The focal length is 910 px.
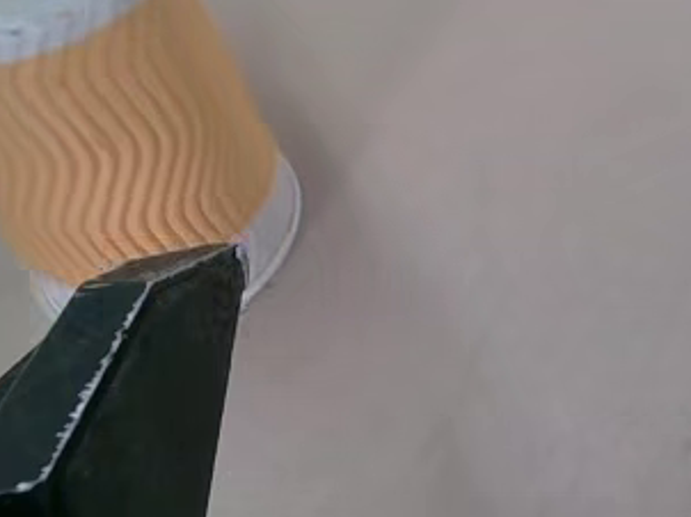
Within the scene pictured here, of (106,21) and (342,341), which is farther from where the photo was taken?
(342,341)

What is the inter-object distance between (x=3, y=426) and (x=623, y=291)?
0.563 ft

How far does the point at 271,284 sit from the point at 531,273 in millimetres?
65

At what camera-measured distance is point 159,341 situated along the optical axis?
0.076m

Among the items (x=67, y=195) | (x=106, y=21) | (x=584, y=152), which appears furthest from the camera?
(x=584, y=152)

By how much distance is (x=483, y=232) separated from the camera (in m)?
0.229

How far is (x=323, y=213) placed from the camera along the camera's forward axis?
0.241 m

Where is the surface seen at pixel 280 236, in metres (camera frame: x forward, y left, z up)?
(0.228, 0.015, 0.006)

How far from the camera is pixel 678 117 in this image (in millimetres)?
238

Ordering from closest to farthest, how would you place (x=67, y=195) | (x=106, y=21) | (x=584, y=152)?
(x=106, y=21)
(x=67, y=195)
(x=584, y=152)

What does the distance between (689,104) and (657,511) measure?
116 millimetres

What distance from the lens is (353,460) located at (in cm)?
20.0

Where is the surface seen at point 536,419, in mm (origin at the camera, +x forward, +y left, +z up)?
(198, -42, -36)

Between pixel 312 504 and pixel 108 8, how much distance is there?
10.7cm

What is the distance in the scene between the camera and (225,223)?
208mm

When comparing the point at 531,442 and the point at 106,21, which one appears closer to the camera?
the point at 106,21

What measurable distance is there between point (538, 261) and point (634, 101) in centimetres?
6.0

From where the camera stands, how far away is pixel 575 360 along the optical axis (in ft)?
0.669

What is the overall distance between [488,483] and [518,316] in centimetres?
4.2

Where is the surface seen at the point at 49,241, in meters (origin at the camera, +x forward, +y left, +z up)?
(0.202, 0.062, 0.004)

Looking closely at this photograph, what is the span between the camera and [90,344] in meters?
0.072

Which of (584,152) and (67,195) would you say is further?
(584,152)

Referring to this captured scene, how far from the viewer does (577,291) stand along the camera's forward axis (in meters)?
0.214
